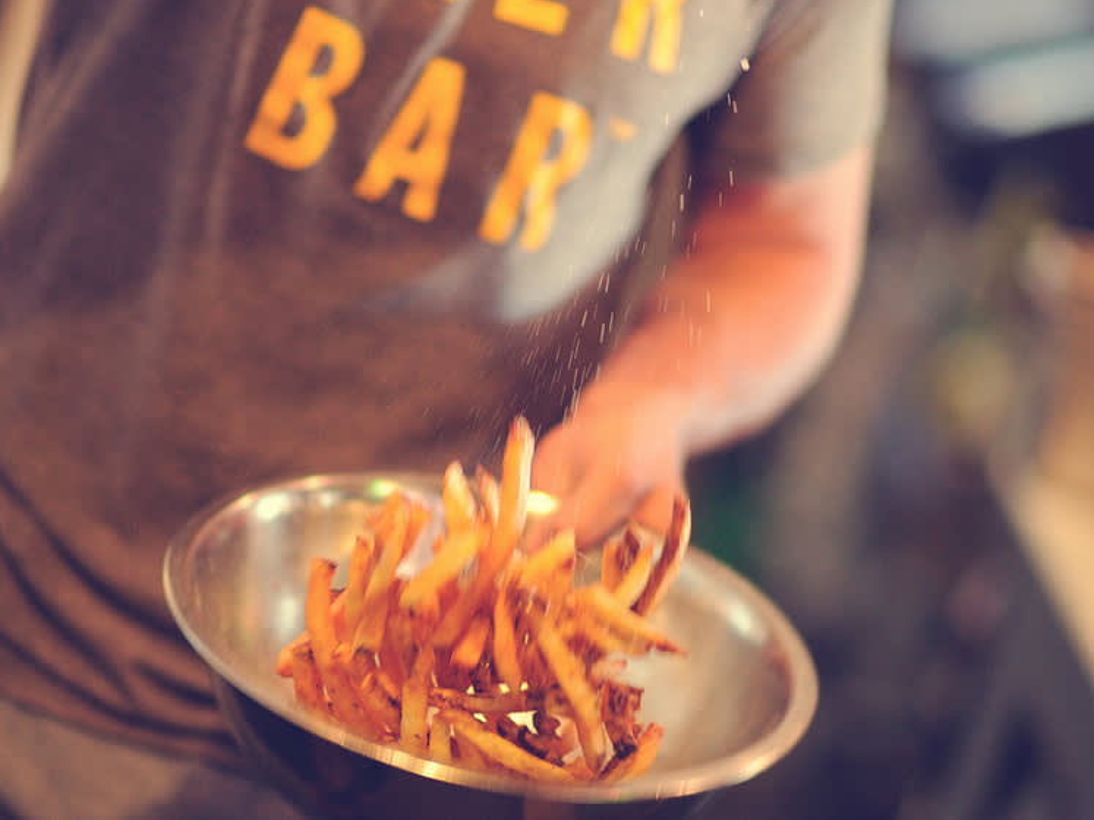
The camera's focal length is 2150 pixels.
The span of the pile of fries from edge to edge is 173 mm.
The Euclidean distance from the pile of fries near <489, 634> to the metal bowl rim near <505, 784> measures 106 mm.
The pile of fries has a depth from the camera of 985 mm.
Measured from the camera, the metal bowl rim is 891 mm away.
